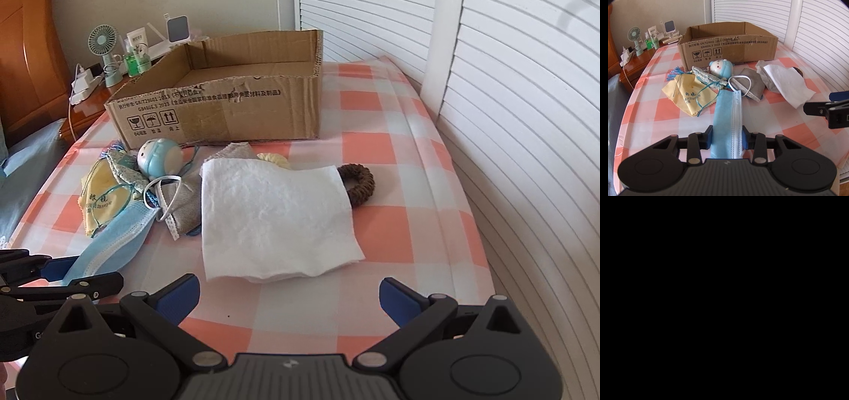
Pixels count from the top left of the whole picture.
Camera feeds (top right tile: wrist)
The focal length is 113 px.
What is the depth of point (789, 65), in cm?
29.2
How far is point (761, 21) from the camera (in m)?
0.492
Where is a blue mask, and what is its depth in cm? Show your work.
Pixel: (727, 114)
Edges: (712, 124), (742, 124)
Span in pixels = 742 − 712 = 30 px
True span ≈ 3.9 cm
Depth = focal length × true span ÷ span in pixels = 113 × 3.9 ÷ 30 = 14.7 cm
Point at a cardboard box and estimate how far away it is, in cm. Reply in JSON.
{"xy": [728, 48], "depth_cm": 24.4}
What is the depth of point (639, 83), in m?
0.247
